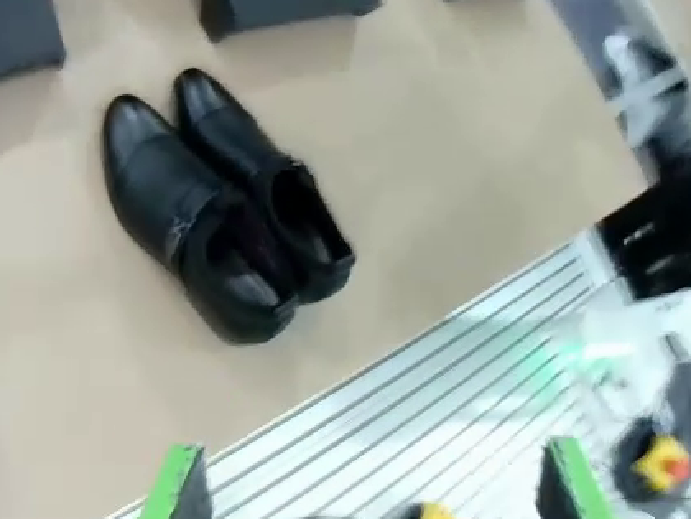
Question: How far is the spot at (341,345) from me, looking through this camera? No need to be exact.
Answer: It's 0.61 metres away.

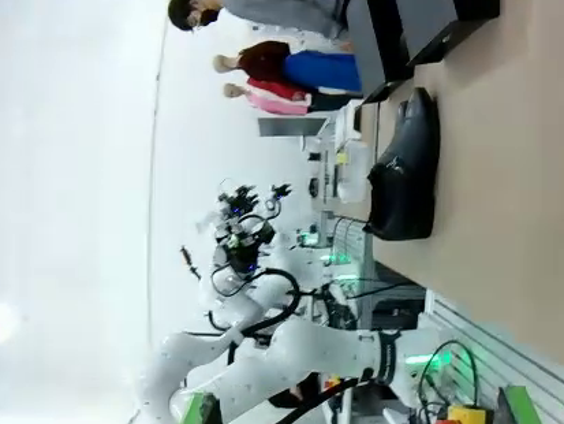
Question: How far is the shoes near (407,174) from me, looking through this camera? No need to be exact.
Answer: It's 0.80 metres away.

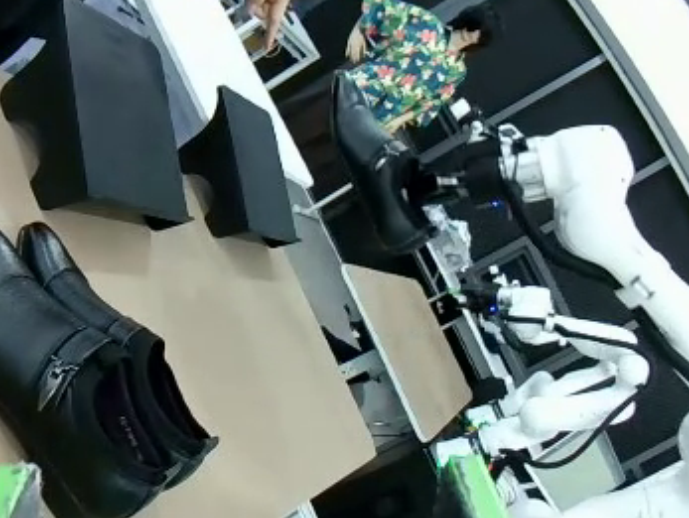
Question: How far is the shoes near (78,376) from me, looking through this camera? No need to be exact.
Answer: It's 0.50 metres away.

